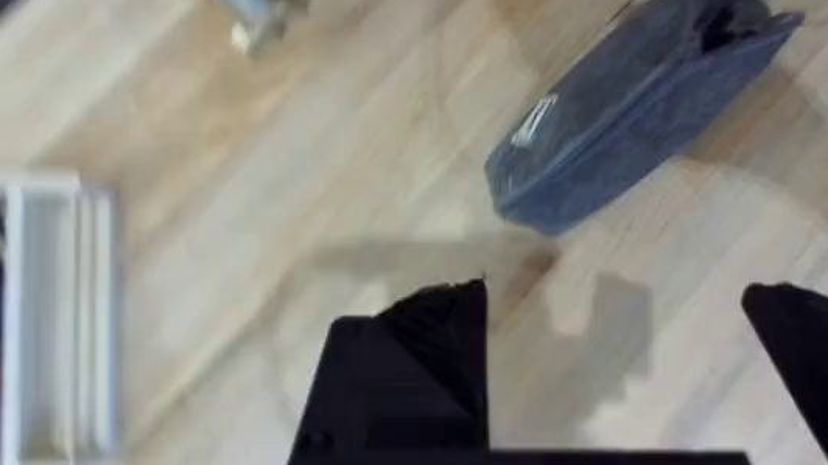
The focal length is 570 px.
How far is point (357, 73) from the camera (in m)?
0.415
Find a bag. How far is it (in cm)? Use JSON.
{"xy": [628, 108], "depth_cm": 32.9}
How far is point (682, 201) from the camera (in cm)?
42.4
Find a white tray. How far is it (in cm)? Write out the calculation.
Pixel: (52, 325)
Edge pixels: (58, 171), (58, 462)
Size in pixels = 462 - 171 = 291 px
True size ≈ 18.2 cm
Distance from the camera = focal length × true size / size in pixels = 570 × 18.2 / 291 = 35.6 cm
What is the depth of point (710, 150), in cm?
42.9
